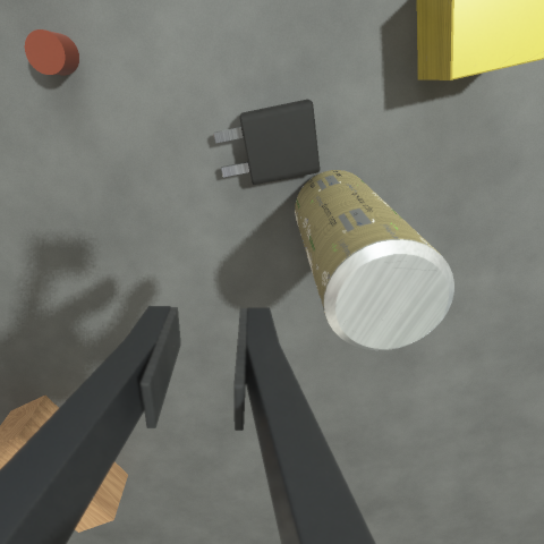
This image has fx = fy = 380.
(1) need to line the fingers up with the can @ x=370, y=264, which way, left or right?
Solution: Right
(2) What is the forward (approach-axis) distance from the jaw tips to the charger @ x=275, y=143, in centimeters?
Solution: 14.9 cm
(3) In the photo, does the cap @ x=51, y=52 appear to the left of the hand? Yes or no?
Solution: Yes
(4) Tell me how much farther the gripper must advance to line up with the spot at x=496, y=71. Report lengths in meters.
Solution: 0.170 m
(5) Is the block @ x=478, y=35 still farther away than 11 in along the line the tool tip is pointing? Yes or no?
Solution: No
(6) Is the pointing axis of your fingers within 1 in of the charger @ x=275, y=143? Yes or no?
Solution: No
